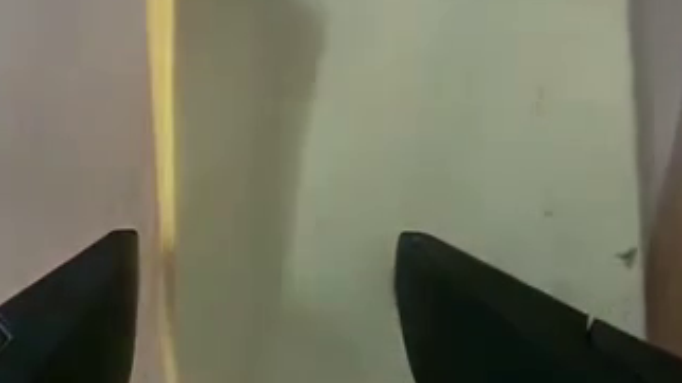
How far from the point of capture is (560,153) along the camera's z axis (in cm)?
11.8

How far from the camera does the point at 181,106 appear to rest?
0.344 ft

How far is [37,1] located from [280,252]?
0.065 metres

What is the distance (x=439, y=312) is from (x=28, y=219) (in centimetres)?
7.8

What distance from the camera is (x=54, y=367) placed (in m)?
0.062

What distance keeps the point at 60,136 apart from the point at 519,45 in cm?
8.2

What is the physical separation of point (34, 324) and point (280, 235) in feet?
0.177

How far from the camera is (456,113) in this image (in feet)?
0.381

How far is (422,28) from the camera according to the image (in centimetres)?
11.5

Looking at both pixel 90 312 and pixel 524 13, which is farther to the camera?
pixel 524 13

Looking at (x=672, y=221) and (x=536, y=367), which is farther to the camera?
(x=672, y=221)

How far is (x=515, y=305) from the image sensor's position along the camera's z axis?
0.273 ft

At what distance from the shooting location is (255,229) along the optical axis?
0.115 meters

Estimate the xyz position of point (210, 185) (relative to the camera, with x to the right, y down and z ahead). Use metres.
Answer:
(-0.021, -0.001, 0.110)

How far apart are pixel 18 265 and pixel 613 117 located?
0.353 feet

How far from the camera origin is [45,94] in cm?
12.0

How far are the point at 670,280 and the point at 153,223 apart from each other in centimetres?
8.7

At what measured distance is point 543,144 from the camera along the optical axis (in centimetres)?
11.8

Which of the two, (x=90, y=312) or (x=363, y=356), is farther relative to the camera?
(x=363, y=356)

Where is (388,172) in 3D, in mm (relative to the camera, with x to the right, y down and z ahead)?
(7, -3, 118)

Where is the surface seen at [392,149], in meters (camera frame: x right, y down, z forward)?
(0.008, -0.007, 0.117)
